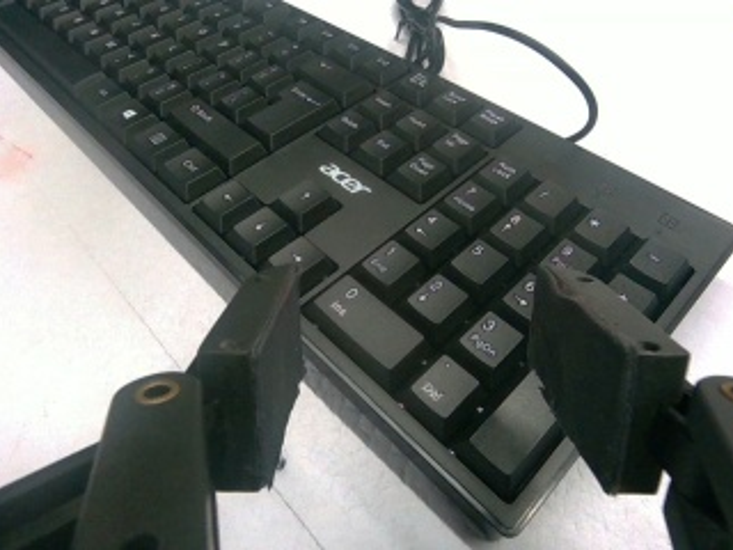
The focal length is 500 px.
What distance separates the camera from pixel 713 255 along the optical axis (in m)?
0.154

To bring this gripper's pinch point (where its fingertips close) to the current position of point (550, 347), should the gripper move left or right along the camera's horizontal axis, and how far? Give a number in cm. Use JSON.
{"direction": "right", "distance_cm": 2.4}

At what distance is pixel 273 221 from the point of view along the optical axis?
0.165 m

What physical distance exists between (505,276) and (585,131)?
0.090m

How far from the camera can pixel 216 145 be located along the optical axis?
19.0cm

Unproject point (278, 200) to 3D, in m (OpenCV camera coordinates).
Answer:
(-0.030, -0.026, 0.171)

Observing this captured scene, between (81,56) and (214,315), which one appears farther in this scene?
(81,56)

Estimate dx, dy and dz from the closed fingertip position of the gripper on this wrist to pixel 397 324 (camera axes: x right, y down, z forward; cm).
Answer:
(-0.2, 0.7, 2.7)

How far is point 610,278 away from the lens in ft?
0.512

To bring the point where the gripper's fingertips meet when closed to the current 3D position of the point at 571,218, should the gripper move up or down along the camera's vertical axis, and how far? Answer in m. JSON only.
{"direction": "up", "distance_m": 0.025}

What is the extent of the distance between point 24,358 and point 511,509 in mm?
149

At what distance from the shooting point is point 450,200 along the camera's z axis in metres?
0.168

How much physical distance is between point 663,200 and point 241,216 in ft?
0.473

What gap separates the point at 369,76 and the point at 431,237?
9.9 cm

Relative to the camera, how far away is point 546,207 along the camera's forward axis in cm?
16.4

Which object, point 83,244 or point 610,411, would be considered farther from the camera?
point 83,244

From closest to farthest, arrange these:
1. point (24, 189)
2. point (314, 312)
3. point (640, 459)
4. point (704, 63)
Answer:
point (640, 459) → point (314, 312) → point (24, 189) → point (704, 63)

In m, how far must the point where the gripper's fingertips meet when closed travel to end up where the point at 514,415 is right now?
0.040

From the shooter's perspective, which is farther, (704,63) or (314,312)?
(704,63)

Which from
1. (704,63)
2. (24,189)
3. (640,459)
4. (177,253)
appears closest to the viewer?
(640,459)

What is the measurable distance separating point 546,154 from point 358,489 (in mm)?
134

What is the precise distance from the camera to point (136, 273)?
177 millimetres

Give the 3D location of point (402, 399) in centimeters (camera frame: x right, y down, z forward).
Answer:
(0.9, 3.3, 13.1)

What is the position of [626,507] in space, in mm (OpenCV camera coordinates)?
(65, 58, 122)

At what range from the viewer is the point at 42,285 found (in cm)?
17.4

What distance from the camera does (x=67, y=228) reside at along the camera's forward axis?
0.630 ft

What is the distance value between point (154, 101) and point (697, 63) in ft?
0.905
